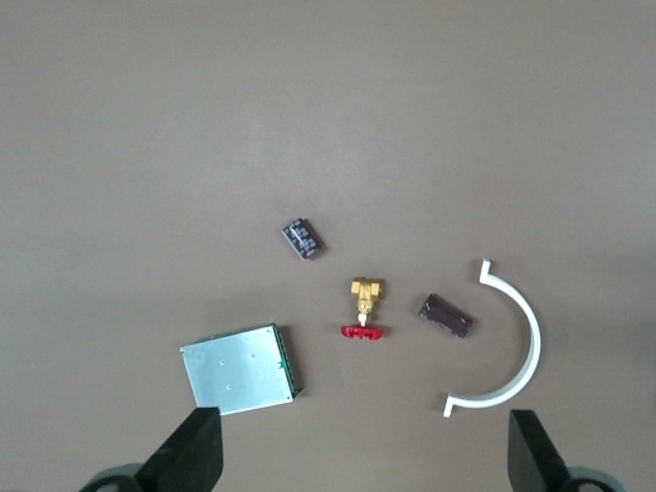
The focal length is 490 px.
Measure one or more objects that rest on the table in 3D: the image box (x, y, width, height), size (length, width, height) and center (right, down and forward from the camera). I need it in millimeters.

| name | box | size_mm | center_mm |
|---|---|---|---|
| white curved handle | [443, 259, 98, 159] | [193, 92, 26] | [206, 120, 566] |

